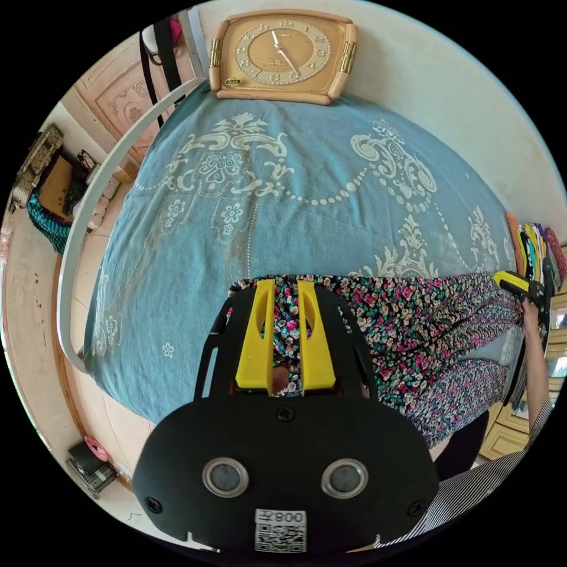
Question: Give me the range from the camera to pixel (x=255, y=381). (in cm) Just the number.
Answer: 6.1

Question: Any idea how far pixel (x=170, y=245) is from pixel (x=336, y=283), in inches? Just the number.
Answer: 11.0

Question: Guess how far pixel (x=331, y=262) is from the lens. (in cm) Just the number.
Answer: 24.9

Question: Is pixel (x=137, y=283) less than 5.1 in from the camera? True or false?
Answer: False

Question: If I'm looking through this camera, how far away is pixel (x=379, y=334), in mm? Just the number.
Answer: 229

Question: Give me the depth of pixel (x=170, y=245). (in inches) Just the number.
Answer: 9.5

